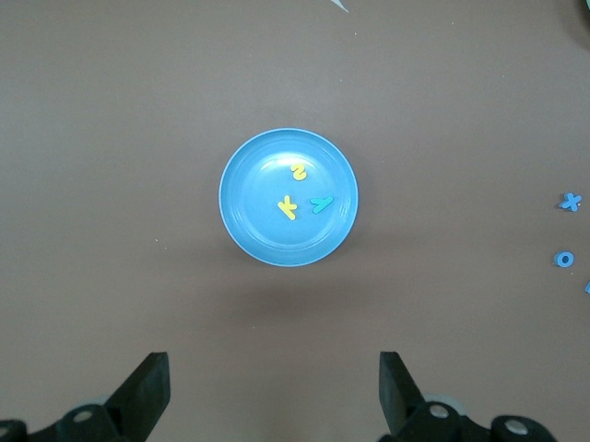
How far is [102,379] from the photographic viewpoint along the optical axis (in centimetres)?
57.7

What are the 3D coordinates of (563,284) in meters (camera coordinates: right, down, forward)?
(0.418, 0.093, 0.556)

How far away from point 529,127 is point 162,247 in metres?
0.572

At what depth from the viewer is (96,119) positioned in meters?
0.509

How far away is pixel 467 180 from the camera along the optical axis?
0.528 m

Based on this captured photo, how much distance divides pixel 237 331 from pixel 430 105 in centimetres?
44.8

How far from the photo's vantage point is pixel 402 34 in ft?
1.617

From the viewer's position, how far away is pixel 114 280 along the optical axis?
54.9 centimetres

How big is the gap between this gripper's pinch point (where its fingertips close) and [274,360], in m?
0.438

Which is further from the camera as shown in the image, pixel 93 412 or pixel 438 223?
pixel 438 223

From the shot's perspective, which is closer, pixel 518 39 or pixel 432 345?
pixel 518 39

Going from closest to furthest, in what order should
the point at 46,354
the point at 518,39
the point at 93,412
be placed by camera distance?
the point at 93,412, the point at 518,39, the point at 46,354

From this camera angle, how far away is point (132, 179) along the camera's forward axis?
1.718 ft

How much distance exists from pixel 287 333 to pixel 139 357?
0.241 m

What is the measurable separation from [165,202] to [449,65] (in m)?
0.454

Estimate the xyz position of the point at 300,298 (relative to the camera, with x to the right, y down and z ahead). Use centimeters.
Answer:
(0.5, 11.5, 55.6)

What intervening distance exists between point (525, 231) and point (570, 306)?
14.8 cm

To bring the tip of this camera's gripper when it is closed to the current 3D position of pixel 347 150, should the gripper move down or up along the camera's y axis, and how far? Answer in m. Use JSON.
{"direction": "up", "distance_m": 0.171}

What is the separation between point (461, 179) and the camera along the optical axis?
52.8 cm

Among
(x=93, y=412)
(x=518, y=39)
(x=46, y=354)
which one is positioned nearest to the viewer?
(x=93, y=412)

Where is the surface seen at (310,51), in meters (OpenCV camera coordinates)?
(0.017, -0.243, 0.496)

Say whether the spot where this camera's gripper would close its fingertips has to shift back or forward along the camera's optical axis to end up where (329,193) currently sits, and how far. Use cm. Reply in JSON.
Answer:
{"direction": "forward", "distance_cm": 35.8}

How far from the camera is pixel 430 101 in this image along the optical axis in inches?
20.04

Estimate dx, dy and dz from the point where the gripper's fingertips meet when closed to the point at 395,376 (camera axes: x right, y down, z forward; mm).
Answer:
(45, -8, -37)

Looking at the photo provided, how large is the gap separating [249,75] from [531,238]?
487 millimetres

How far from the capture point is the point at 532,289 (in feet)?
1.826

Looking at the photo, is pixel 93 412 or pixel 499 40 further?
pixel 499 40
